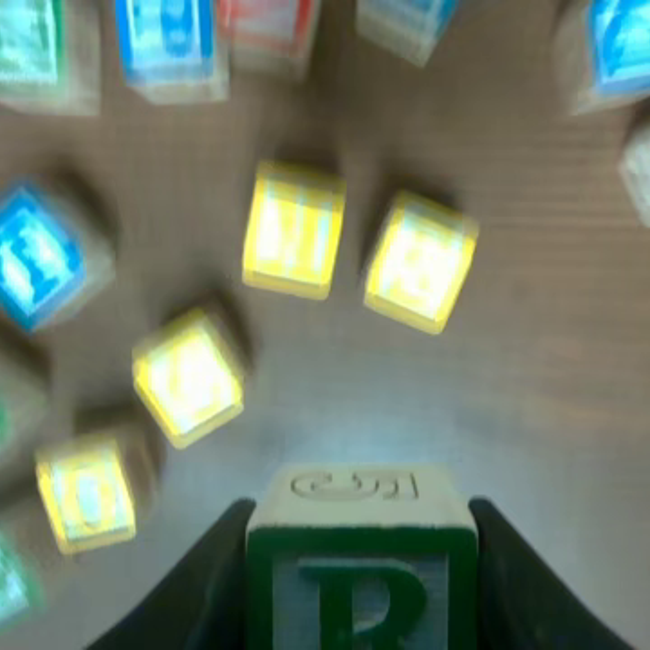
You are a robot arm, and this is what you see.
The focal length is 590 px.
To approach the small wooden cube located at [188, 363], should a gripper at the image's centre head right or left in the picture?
Left
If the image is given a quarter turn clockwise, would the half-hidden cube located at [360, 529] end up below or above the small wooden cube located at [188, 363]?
Below
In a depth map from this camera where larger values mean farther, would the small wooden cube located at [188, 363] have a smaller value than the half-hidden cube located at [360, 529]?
No
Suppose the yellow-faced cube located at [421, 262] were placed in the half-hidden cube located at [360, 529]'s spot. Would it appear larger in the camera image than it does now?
Yes
